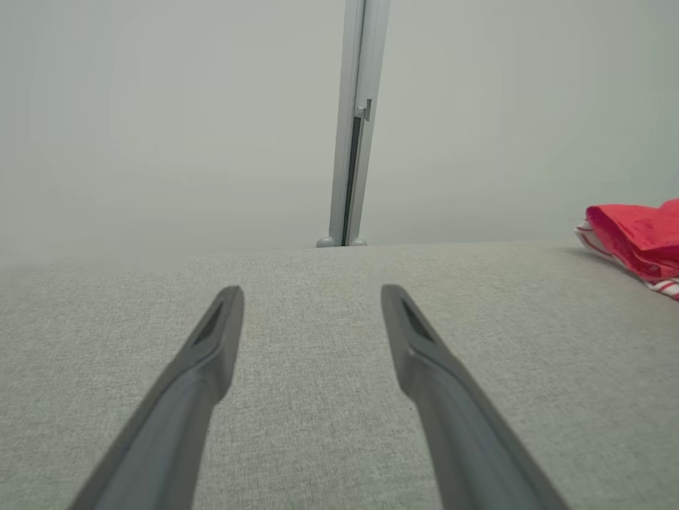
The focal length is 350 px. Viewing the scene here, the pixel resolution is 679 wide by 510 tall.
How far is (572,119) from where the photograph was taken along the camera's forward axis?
0.696m

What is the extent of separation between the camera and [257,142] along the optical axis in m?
0.604

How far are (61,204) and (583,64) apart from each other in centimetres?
96.8

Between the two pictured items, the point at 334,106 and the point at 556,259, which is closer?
the point at 556,259

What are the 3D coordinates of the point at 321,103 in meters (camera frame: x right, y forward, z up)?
(-0.032, 0.601, 0.259)

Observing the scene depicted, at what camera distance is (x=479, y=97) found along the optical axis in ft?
2.098

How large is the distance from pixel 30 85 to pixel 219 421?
614 mm

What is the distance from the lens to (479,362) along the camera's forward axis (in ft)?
0.746

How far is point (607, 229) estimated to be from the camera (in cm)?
39.4

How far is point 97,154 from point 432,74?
57.8 cm

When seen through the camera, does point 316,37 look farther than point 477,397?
Yes

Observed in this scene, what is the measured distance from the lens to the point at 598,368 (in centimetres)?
23.2

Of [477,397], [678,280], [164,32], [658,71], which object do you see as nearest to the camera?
[477,397]

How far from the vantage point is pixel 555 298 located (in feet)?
1.036

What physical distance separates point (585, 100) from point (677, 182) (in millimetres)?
367

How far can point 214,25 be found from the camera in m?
0.515

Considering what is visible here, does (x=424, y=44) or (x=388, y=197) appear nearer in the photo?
(x=424, y=44)

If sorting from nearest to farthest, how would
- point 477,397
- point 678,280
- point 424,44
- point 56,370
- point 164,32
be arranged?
point 477,397
point 56,370
point 678,280
point 164,32
point 424,44

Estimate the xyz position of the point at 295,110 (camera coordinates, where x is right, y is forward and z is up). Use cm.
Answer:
(-7.6, 59.6, 24.5)

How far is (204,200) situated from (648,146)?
93.1 cm

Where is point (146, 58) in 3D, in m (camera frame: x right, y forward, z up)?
(-0.293, 0.511, 0.298)

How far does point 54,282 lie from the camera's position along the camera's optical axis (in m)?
0.281

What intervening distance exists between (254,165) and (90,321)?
437 millimetres
